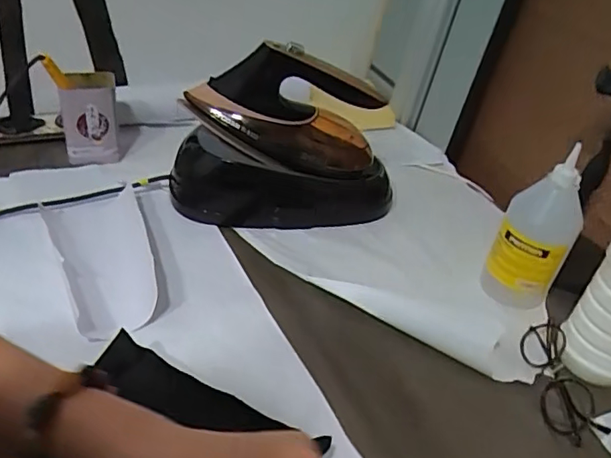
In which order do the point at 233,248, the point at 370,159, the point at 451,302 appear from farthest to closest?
the point at 370,159, the point at 233,248, the point at 451,302

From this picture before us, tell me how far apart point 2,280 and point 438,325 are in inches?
18.74

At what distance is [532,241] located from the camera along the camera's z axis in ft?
1.897

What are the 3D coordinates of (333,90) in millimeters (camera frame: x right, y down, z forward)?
(35, -175, 662)

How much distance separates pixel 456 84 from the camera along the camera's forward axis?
0.897 meters

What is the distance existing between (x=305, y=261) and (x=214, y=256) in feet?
0.374

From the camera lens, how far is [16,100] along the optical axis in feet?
2.664

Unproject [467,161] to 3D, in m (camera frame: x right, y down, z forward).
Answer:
(0.261, -0.109, 0.849)

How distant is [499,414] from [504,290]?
0.544 ft

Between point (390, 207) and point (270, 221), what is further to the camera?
point (390, 207)

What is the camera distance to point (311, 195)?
701 millimetres

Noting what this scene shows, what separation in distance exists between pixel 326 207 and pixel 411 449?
330 mm

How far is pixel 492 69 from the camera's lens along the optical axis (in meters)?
0.800

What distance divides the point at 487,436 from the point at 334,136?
427 mm

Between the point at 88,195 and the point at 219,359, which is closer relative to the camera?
the point at 219,359

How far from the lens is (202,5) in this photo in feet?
1.700

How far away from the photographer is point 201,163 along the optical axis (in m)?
0.692

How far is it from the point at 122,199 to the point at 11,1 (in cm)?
34.2

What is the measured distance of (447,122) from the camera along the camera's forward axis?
969mm

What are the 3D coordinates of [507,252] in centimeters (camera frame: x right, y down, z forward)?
(23.1, 2.7, 60.7)

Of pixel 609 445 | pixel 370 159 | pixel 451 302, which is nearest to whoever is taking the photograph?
pixel 609 445

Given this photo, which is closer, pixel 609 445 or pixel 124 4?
pixel 609 445

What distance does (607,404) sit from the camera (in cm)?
52.9
